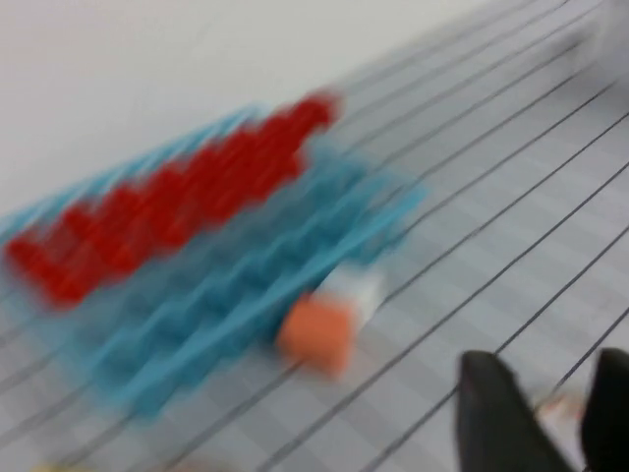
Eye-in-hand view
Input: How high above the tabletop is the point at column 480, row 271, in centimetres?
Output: 0.0
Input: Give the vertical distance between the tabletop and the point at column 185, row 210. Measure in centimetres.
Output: 10.7
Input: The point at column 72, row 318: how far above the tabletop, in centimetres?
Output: 6.9
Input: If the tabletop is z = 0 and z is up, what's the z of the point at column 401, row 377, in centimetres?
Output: 0.0
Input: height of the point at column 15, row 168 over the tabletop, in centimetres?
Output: 6.7
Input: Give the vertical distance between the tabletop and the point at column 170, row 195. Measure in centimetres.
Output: 10.6
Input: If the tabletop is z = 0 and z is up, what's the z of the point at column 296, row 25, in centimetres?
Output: 9.8
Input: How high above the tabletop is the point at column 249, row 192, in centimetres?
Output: 10.4
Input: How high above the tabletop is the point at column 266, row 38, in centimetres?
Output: 9.7
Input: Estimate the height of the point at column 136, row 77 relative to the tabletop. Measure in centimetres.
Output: 10.5
